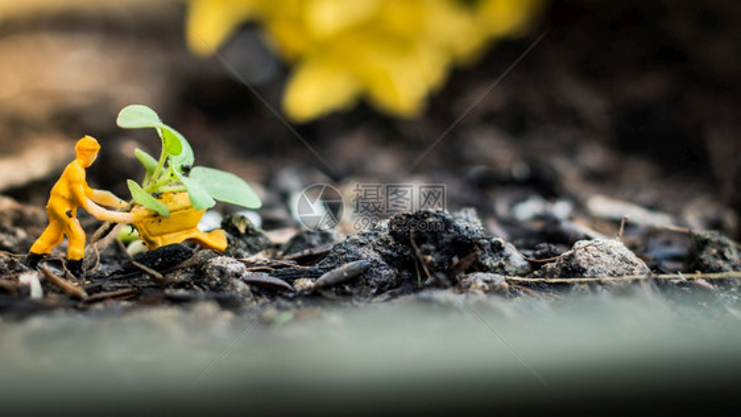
How far away from the viewer does the clump of soil at (596, 261) sit?
14.1 centimetres
How much is the distance from the miniature figurine at (69, 206) to the yellow wheelbarrow at (174, 224)?
1.5 centimetres
How far from the camera would you say the yellow wheelbarrow is?
14.2 centimetres
Tell me the distance between the camera and the small sprout.
14.0 centimetres
